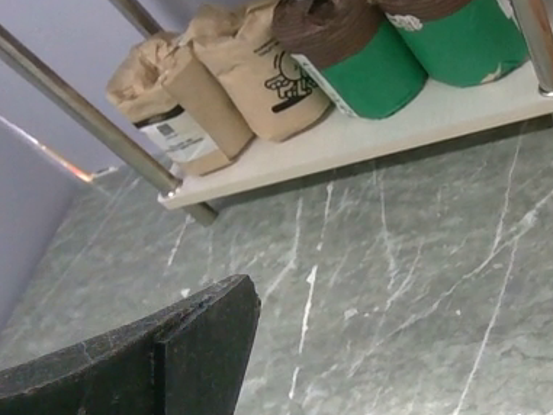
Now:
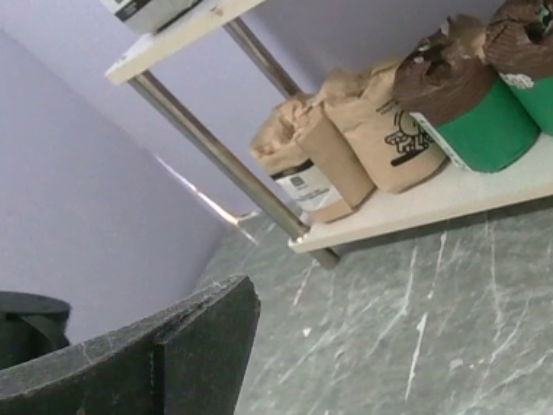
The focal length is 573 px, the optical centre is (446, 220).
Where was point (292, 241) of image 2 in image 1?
[162, 196]
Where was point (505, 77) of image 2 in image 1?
[393, 18]
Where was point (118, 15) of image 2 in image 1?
out of view
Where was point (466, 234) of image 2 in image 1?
[354, 183]
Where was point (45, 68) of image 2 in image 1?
out of view
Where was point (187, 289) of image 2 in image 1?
[38, 255]
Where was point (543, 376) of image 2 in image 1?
[439, 319]
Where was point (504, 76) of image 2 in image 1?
[391, 17]
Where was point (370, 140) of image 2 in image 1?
[248, 84]
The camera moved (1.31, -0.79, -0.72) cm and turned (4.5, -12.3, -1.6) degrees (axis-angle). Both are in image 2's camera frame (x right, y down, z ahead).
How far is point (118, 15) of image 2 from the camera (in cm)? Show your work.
Same point in image 1: out of view, so can't triangulate
Estimated depth ≈ 54.7 cm
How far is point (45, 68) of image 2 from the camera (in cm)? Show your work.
Same point in image 1: out of view, so can't triangulate
Estimated depth ≈ 85.1 cm
